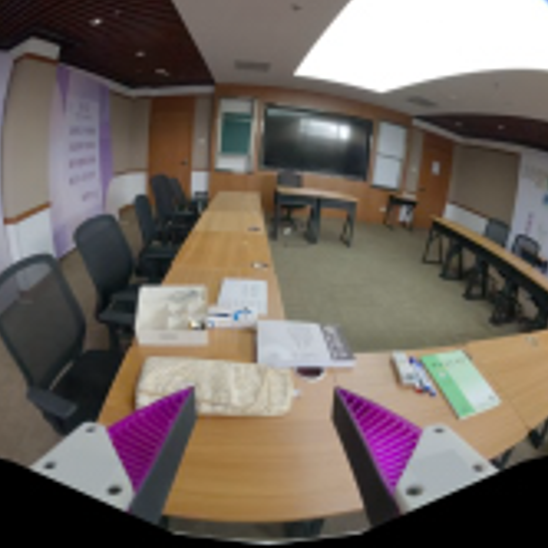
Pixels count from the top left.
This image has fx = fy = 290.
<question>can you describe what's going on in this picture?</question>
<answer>a gripper with purple-lined fingers is held over a wooden table with books, a white box and a cream cloth item in a meeting room with rows of desks and black chairs.</answer>
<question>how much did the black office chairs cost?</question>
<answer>can't tell from a photo</answer>
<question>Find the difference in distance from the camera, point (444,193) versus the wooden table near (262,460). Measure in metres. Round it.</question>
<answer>5.7 metres.</answer>
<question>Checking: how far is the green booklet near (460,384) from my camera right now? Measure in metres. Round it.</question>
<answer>0.7 metres.</answer>
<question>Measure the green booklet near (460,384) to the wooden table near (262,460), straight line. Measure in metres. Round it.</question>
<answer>0.6 metres.</answer>
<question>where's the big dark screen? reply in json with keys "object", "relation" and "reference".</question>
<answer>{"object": "big dark screen", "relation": "on", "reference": "far wall"}</answer>
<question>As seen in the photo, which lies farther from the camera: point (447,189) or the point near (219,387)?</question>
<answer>Point (447,189).</answer>
